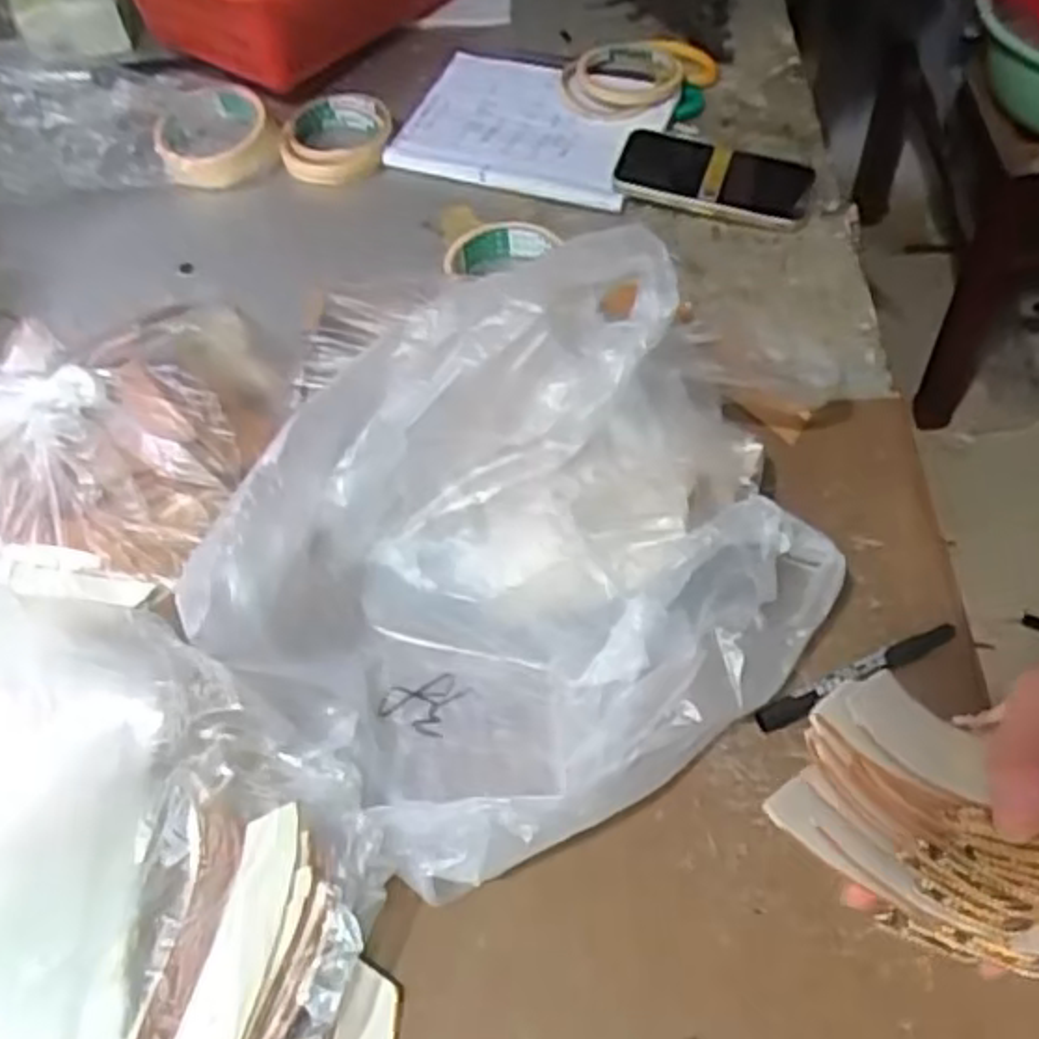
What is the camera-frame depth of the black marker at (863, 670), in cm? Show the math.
Opposite edges: (756, 725), (955, 631)
True size parallel to the image plane: about 12.6 cm
Size in the image = sqrt((955 - 756)^2 + (725 - 631)^2) = 220 px
Focal length: about 1040 px
Depth = focal length * true size / size in the image = 1040 * 12.6 / 220 = 59.6 cm
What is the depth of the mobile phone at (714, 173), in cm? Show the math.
Opposite edges: (618, 159), (811, 199)
True size parallel to the image plane: about 16.0 cm
Size in the image = sqrt((811 - 618)^2 + (199 - 159)^2) = 197 px
Depth = focal length * true size / size in the image = 1040 * 16.0 / 197 = 84.5 cm
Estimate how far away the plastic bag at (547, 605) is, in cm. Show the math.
Opposite edges: (188, 641), (668, 250)
True size parallel to the image plane: about 33.3 cm
Size in the image = sqrt((668 - 188)^2 + (641 - 250)^2) = 619 px
Depth = focal length * true size / size in the image = 1040 * 33.3 / 619 = 55.9 cm
